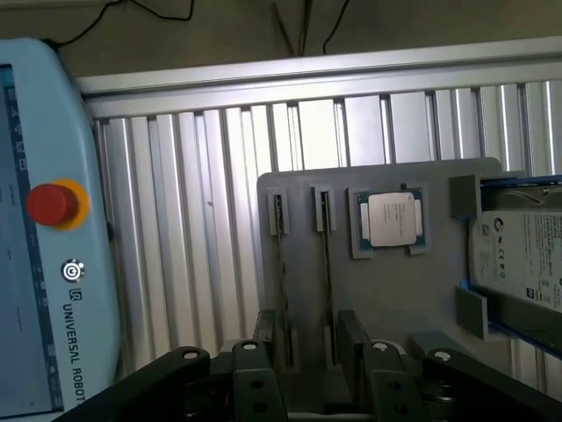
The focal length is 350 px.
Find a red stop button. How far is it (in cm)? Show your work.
Pixel: (51, 204)
Opposite edges: (52, 184), (52, 225)
Size in the image = 225 - 184 = 41 px
Actual size ≈ 2.8 cm
Depth = focal length × actual size / size in the image = 350 × 2.8 / 41 = 23.9 cm
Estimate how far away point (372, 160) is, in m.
0.296
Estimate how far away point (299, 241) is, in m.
0.288
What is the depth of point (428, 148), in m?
0.296
